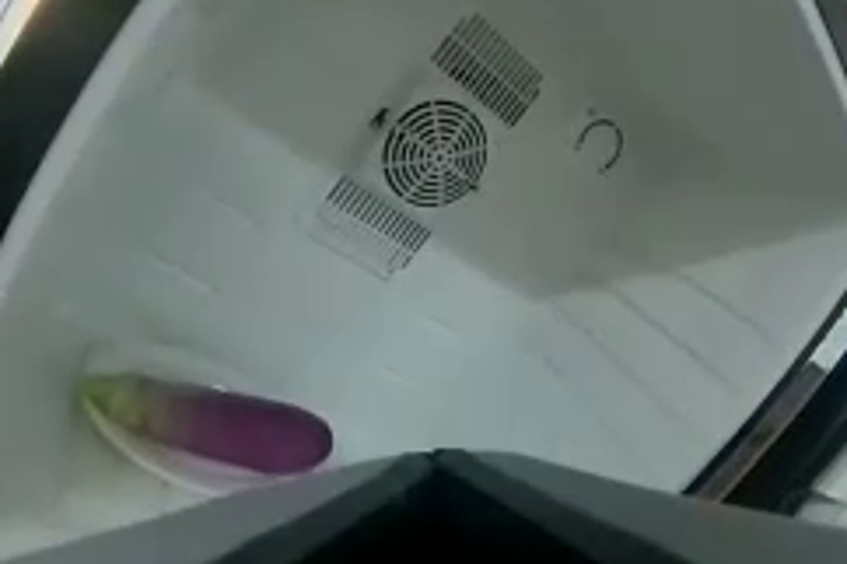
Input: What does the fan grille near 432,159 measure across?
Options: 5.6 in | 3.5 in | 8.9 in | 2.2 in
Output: 3.5 in
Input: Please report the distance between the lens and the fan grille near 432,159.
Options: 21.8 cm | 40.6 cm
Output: 40.6 cm
